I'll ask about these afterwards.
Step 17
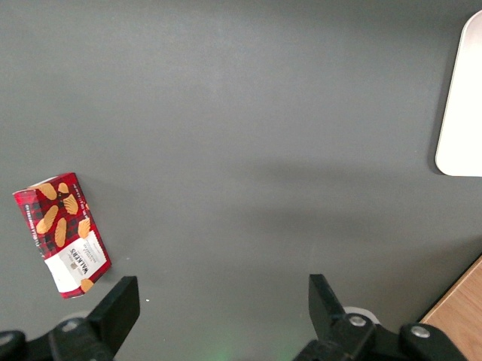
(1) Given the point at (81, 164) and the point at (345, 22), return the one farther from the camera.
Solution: The point at (81, 164)
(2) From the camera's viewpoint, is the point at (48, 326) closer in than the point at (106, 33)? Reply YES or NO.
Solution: NO
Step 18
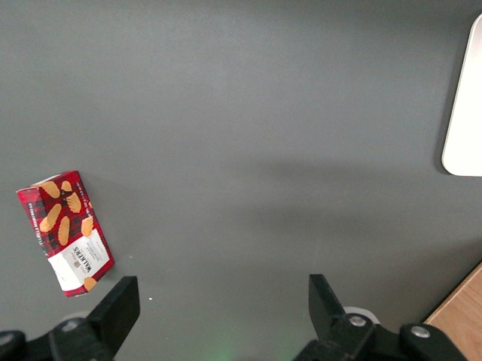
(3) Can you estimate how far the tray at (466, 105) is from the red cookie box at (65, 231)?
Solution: 726 mm
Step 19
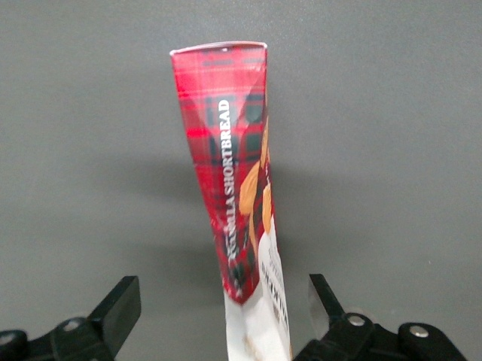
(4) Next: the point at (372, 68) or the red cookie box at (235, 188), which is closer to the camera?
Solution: The red cookie box at (235, 188)
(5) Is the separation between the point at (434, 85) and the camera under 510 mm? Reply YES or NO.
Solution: YES
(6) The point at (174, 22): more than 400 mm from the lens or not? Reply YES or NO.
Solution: NO
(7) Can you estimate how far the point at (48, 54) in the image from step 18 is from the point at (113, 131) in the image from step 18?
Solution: 165 mm
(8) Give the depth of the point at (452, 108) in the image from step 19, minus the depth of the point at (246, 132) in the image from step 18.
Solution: -286 mm
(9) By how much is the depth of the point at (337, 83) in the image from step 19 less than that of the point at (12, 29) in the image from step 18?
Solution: 266 mm
